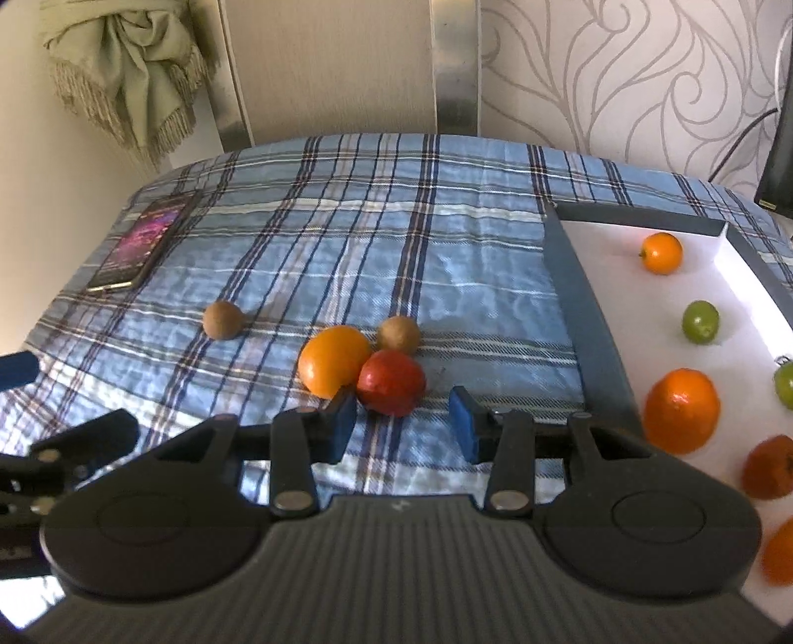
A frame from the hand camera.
Between the red fruit @ (391, 383) and the phone @ (141, 243), the one that comes first in depth is the red fruit.
Of the two, the plaid cloth @ (396, 238) and the lone brown fruit @ (223, 319), the farther is the plaid cloth.
A grasp on the red fruit @ (391, 383) requires a jaw opening of about 3 cm.
The phone @ (141, 243) and the red fruit @ (391, 383) sit about 31 cm from each other.
The distance of the plaid cloth @ (396, 238) from the lone brown fruit @ (223, 319) is about 14 cm.
